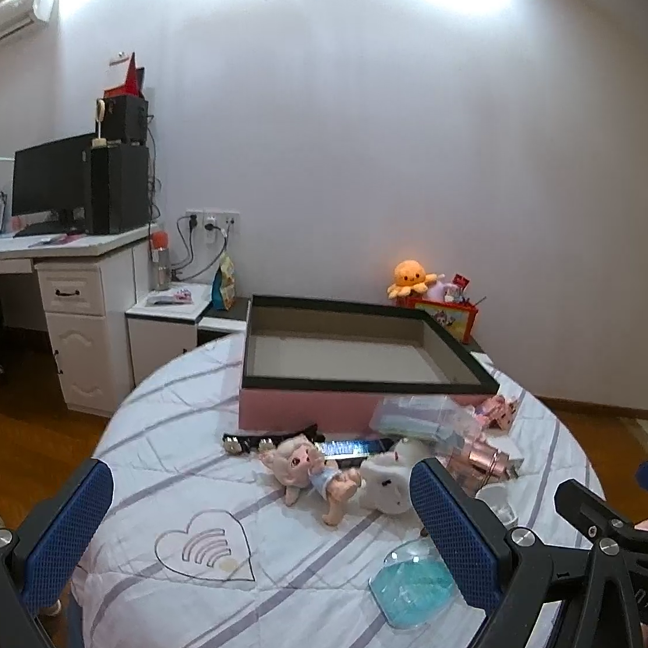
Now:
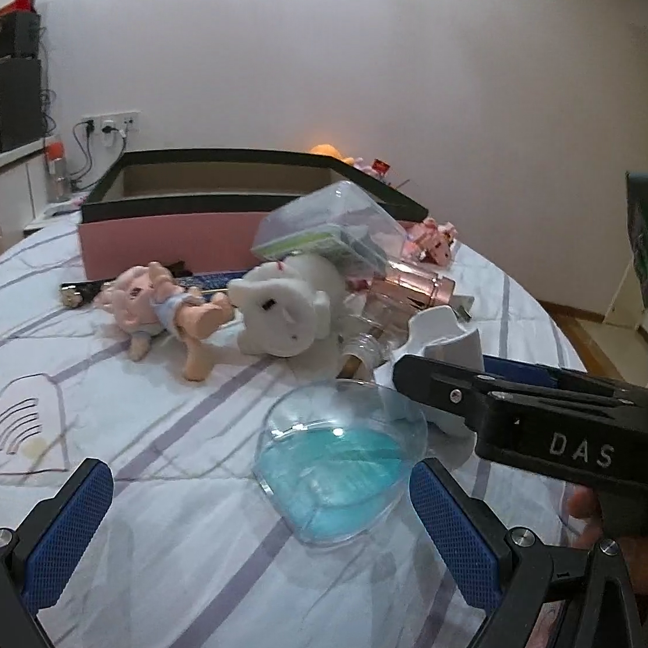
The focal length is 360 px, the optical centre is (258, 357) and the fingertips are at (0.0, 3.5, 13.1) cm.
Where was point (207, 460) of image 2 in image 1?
[342, 578]
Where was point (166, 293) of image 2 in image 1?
[321, 469]
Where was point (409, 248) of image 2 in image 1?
[480, 420]
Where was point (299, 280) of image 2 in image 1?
[407, 468]
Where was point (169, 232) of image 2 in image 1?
[309, 403]
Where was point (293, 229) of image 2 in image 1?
[403, 419]
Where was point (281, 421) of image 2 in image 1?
[387, 558]
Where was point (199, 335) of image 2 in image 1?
[340, 499]
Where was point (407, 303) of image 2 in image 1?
[473, 473]
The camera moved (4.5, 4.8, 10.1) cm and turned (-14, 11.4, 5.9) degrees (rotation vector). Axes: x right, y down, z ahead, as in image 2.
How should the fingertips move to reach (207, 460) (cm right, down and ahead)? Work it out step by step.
Match in image 1: (342, 578)
Lens distortion: too large to triangulate
Depth by eye: about 14.2 cm
Right of the camera: about -2.1 cm
Down from the camera: about 4.2 cm
From the fingertips = (right, down, depth) - fingertips = (-2.1, 4.2, 14.2) - (0.0, 3.5, 13.1) = (-2.1, 0.7, 1.1) cm
Would the fingertips close on that exact spot? maybe
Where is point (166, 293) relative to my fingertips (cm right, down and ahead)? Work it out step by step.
Match in image 1: (321, 469)
Lens distortion: too large to triangulate
Depth by eye: about 17.9 cm
Right of the camera: about -4.7 cm
Down from the camera: about -3.3 cm
From the fingertips = (right, down, depth) - fingertips = (-4.7, -3.3, 17.9) - (0.0, 3.5, 13.1) = (-4.7, -6.8, 4.8) cm
Would the fingertips close on that exact spot? no
